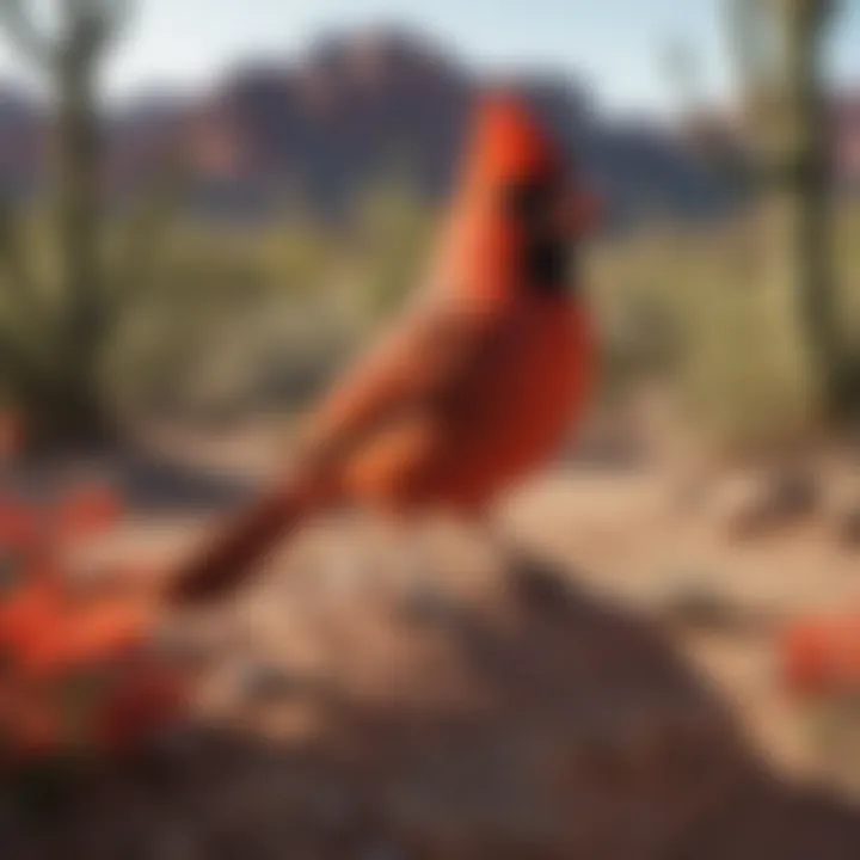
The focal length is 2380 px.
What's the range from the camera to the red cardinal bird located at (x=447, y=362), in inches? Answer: It's about 30.6 in away.
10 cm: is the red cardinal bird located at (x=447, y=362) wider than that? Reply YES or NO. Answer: NO.
